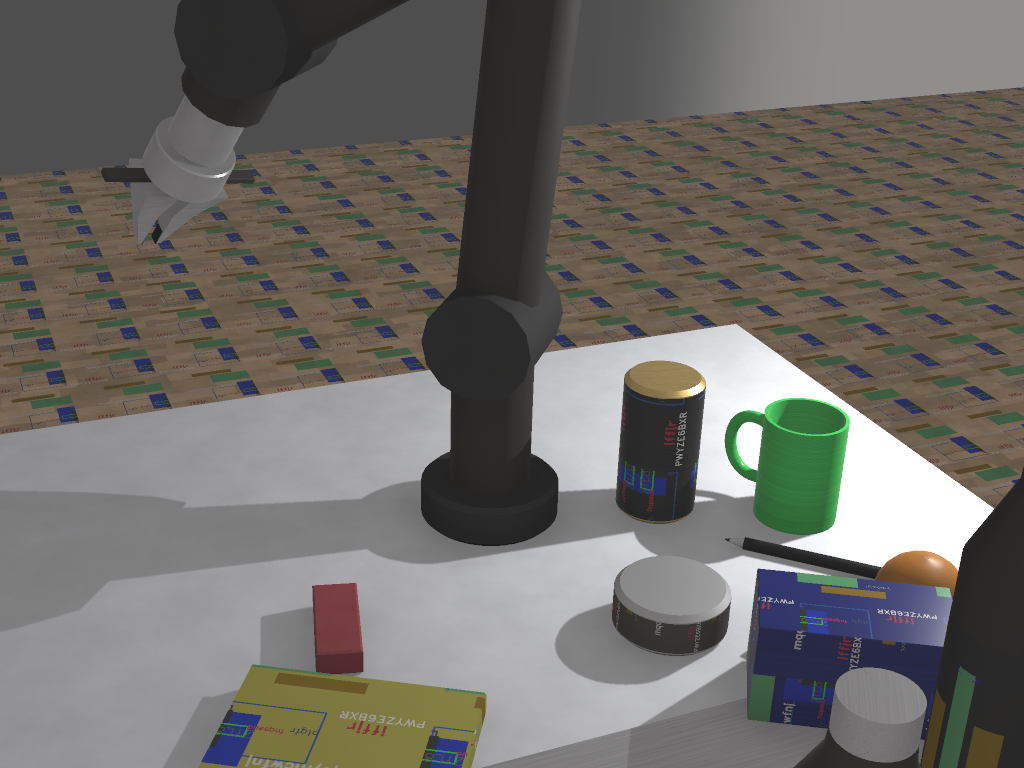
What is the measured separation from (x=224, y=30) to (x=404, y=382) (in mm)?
495

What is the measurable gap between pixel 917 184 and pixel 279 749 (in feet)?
15.175

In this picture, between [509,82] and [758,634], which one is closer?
[758,634]

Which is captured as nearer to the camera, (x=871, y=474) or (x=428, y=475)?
(x=428, y=475)

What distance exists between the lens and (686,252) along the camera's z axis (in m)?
4.395

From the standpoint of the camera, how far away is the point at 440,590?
1.069 m

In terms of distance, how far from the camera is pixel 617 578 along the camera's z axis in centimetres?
103.2

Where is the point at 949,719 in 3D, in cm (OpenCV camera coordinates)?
(24.9, 19.1, 80.3)

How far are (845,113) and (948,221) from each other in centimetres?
138.7

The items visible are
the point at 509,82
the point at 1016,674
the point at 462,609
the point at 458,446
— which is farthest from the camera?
the point at 458,446

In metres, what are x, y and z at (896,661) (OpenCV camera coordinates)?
(0.246, 0.177, 0.903)

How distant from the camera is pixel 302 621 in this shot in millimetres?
1028

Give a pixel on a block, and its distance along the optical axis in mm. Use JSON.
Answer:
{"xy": [337, 629], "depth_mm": 988}

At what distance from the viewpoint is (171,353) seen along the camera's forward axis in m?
3.609

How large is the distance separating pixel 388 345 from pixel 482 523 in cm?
260.5

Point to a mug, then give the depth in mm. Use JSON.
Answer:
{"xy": [795, 463], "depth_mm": 1131}

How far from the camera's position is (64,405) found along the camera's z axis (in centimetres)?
332.8

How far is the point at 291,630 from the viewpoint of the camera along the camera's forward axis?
1.018m

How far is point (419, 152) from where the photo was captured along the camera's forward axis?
5285mm
